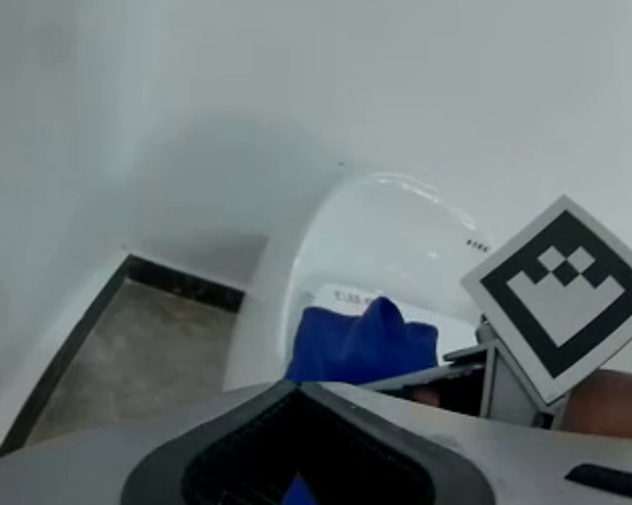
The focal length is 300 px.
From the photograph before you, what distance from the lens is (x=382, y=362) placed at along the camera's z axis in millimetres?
186

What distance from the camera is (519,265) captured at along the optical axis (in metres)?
0.12

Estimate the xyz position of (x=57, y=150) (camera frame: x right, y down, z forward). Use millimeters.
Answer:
(-400, -157, 365)

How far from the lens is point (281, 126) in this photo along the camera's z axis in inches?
25.65

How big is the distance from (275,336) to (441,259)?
316mm

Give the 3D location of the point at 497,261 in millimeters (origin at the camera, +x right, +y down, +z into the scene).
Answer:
(82, 5, 128)

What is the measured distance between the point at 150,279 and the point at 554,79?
1259 millimetres

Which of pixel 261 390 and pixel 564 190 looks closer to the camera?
pixel 261 390

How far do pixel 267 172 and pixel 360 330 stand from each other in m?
0.57

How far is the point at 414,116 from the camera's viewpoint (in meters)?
0.67

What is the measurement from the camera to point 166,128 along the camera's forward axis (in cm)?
62.6

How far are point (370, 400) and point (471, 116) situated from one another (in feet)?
2.55

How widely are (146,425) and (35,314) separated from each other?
0.57 m

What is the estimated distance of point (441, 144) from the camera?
0.70 meters

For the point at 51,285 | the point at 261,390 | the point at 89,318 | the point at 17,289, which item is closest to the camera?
the point at 261,390

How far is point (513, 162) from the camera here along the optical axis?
74.3 centimetres

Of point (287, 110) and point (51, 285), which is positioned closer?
point (51, 285)

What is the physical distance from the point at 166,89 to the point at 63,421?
74.3 cm

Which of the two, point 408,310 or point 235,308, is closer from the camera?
point 408,310

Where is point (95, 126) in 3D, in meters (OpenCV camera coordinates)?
(-0.405, -0.233, 0.455)

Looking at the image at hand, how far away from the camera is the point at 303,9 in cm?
52.9

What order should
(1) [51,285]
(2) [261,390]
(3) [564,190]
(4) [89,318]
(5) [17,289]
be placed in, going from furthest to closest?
1. (3) [564,190]
2. (4) [89,318]
3. (1) [51,285]
4. (5) [17,289]
5. (2) [261,390]

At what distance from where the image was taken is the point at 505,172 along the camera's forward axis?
2.480 feet
